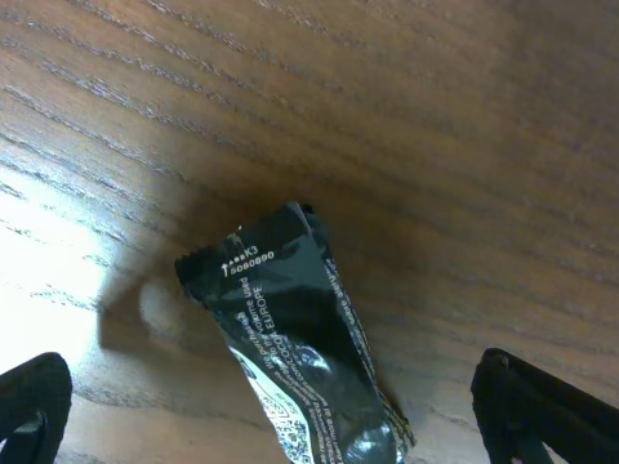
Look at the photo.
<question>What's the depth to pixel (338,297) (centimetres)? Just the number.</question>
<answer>8.9</answer>
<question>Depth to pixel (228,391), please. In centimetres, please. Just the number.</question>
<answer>11.2</answer>
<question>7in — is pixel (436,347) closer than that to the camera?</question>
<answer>yes</answer>
